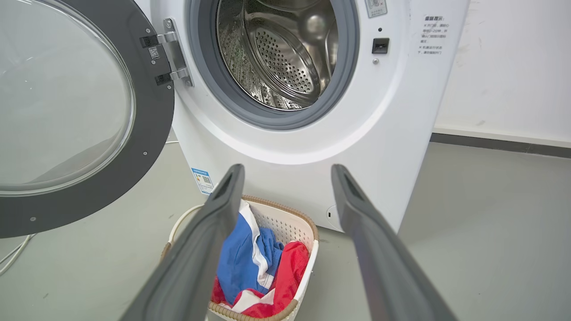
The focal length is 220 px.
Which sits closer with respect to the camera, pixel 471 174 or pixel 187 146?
pixel 187 146

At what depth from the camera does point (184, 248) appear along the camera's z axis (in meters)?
0.068

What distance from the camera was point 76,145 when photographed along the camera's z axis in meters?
0.411

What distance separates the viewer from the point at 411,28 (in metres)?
0.286

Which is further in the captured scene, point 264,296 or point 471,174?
point 471,174

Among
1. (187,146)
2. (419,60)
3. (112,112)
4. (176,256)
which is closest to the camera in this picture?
(176,256)

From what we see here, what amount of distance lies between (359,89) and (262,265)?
39.3 cm

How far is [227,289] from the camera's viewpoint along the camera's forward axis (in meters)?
0.438

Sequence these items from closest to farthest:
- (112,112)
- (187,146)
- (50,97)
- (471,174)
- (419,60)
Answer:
(419,60)
(50,97)
(112,112)
(187,146)
(471,174)

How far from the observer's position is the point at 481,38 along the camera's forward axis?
687mm

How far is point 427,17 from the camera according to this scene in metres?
0.273

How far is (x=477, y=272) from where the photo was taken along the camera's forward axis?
494 millimetres

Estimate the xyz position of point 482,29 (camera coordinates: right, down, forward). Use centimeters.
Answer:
(63.7, -41.1, 67.4)

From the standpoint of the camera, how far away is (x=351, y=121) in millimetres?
413

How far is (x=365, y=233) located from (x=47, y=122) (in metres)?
0.539

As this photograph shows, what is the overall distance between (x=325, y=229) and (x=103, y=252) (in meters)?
0.668

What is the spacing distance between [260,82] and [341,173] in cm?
75.1

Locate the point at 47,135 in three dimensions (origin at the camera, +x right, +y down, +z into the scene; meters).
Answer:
(-0.422, -0.039, 0.377)

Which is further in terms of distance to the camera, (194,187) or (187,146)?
(194,187)

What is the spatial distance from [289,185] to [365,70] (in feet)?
1.032

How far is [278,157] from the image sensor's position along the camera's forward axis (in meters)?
0.527

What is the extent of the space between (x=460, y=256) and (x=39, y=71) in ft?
3.081

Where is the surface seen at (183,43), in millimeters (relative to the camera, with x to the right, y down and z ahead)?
(-213, -245, 466)
